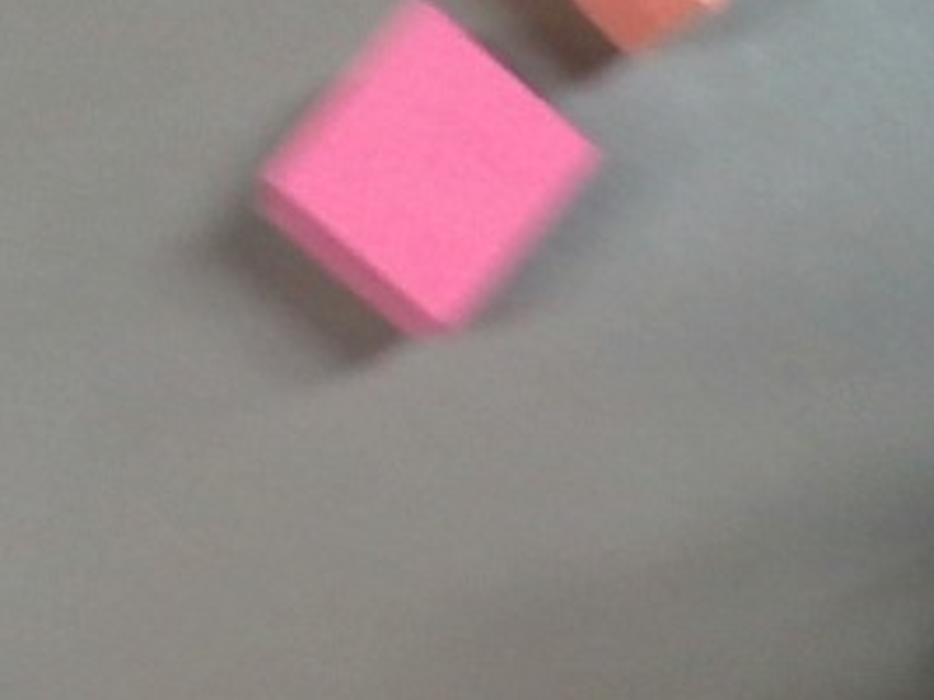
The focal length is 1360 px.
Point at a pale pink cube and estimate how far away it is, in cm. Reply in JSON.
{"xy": [418, 183], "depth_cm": 34.3}
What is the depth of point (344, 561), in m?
0.412
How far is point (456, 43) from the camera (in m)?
0.340
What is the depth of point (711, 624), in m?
0.425
